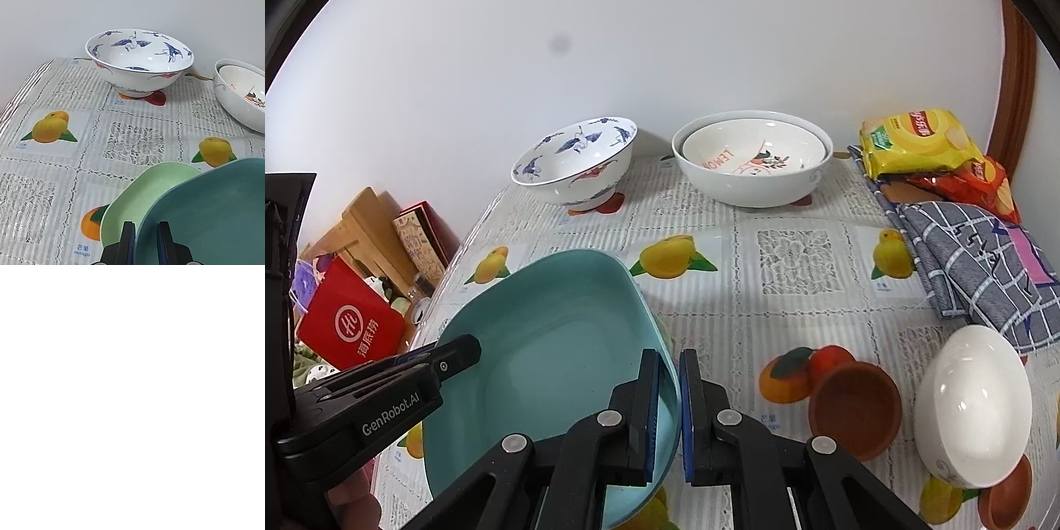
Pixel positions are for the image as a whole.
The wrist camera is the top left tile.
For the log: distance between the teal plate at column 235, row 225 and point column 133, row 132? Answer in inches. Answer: Close to 8.0 inches.
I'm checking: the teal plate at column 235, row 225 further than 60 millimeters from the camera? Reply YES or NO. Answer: YES
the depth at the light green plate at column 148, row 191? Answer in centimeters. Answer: I'd estimate 21.6 centimeters.
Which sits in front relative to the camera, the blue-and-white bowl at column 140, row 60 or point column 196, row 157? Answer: Point column 196, row 157.
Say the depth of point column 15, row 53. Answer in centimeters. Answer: It's about 44.8 centimeters away.
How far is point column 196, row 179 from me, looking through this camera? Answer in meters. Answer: It's 0.125 meters away.
